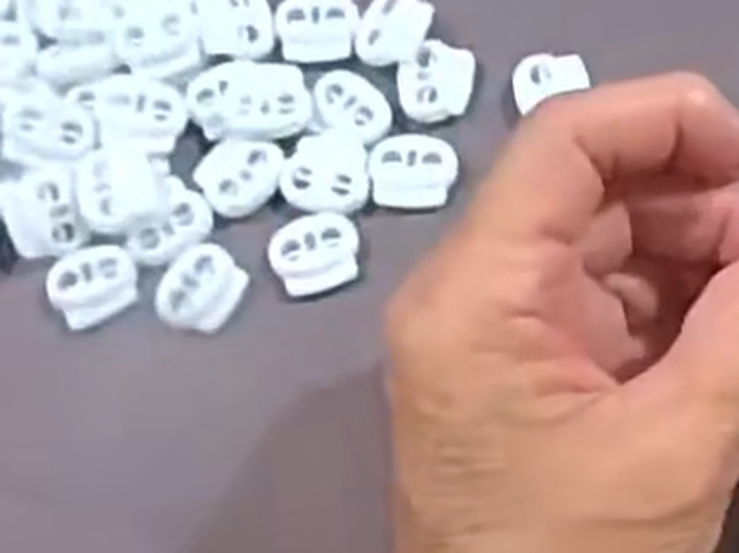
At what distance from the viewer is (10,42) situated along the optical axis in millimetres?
354

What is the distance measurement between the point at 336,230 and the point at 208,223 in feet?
0.110

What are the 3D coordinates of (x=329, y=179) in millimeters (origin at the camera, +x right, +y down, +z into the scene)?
(-10, -24, 327)

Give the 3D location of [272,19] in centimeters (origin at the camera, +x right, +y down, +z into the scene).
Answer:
(-2.5, -6.8, 34.9)

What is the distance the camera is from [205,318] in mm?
322

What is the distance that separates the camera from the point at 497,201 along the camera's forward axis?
0.731 feet

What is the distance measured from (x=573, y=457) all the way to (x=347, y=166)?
13.6cm

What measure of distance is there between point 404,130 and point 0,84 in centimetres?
10.3

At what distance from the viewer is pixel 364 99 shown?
13.15 inches

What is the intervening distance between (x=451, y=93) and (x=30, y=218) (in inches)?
4.30

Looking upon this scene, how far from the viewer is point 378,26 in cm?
33.8

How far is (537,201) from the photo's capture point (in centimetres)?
22.1

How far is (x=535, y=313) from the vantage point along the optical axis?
22.0cm

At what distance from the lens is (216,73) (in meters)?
0.343

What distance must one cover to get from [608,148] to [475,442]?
0.058 metres

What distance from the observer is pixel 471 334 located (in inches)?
8.54

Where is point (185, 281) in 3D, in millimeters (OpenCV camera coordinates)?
(-45, 2, 327)

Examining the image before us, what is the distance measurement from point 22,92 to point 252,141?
6.1cm
